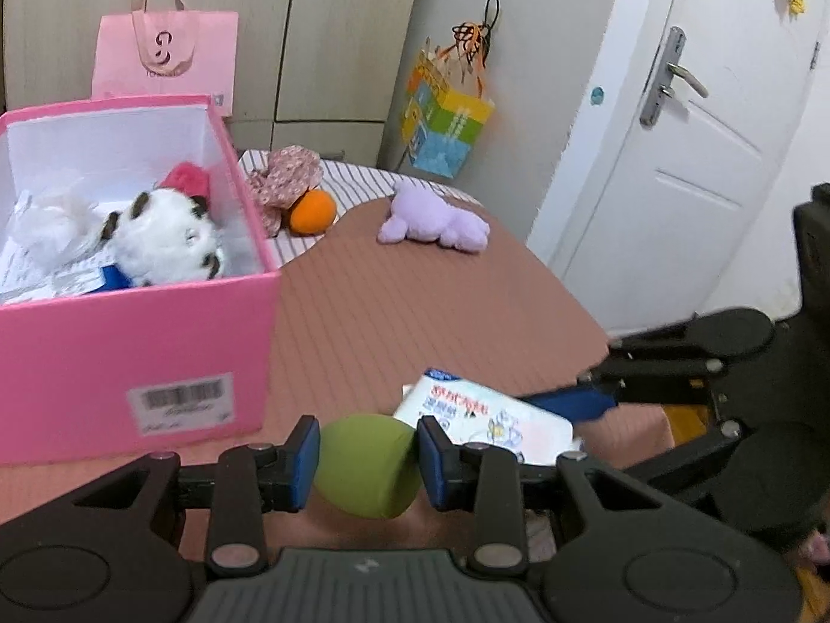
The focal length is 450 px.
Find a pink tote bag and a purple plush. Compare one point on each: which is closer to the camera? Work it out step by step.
Pink tote bag: at (167, 52), depth ~ 75.0 cm
Purple plush: at (420, 215), depth ~ 42.1 cm
Depths: 42.1 < 75.0
Closer: purple plush
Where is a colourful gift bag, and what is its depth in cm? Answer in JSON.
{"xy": [443, 117], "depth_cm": 81.9}
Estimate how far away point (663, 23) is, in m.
0.538
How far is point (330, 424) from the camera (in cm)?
16.2
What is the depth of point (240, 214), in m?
0.226
